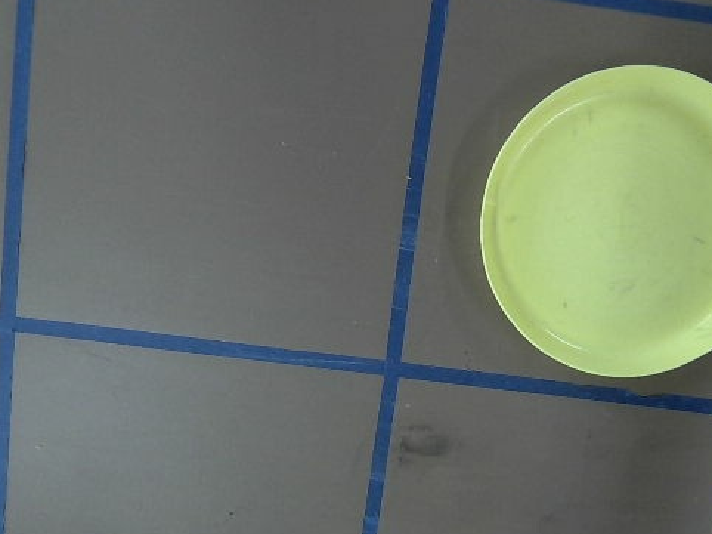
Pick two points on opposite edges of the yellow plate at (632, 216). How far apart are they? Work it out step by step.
True size ≈ 18.9 cm
Edges: (631, 65), (631, 376)
Size in the image = 376 - 65 = 311 px
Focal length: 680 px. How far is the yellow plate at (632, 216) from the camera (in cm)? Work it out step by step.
Depth = focal length * true size / size in the image = 680 * 18.9 / 311 = 41.3 cm
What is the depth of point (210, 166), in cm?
42.2
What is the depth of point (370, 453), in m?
0.454
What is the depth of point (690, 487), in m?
0.464
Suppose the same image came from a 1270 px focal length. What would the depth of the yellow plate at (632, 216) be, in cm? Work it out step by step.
Depth = focal length * true size / size in the image = 1270 * 18.9 / 311 = 77.2 cm
